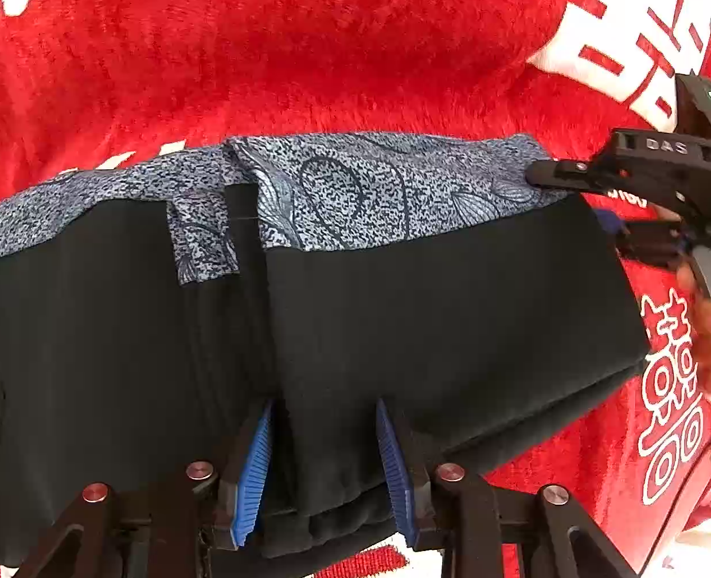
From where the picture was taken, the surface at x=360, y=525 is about 12.0 cm away.
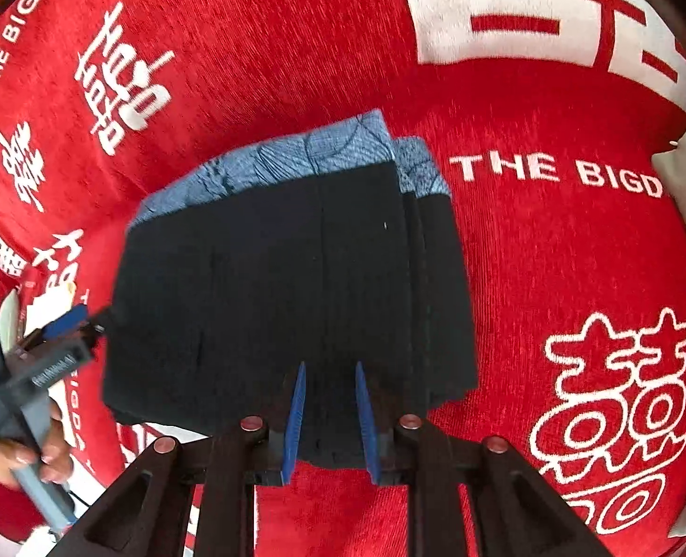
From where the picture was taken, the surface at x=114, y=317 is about 14.9 cm away.
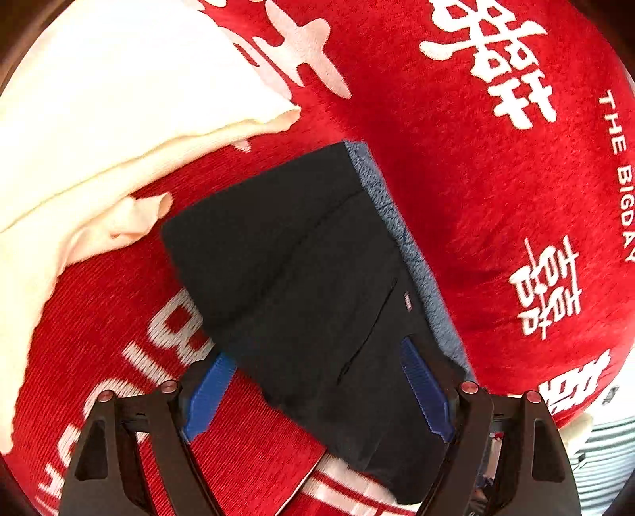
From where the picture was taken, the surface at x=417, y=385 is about 8.7 cm away.
